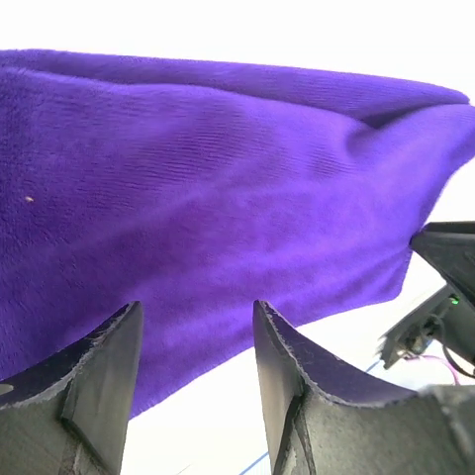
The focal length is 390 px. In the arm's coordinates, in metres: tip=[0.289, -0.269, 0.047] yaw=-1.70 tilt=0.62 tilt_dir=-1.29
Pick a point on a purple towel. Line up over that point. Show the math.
Purple towel: pixel (89, 183)
Where the gripper would land: (170, 271)
Offset right in the picture ~ -0.025 m
Offset up in the picture ~ 0.047 m
Picture right, in the arm's axes = (cos(yaw), sin(yaw)) = (cos(-1.70), sin(-1.70)) = (-0.129, -0.992)
Picture up, in the arm's axes = (-sin(yaw), cos(yaw)) = (0.992, -0.129)
Move = offset right * picture right + offset up * picture up = -0.025 * (-0.129, -0.992) + 0.047 * (0.992, -0.129) = (0.050, 0.019) m
Goal = tip + move = (0.289, -0.269) + (0.050, 0.019) = (0.339, -0.250) m
Length of the move = sqrt(0.050**2 + 0.019**2) = 0.053 m
Lined up to begin with (within 0.02 m)? 0.053 >= 0.02, so no
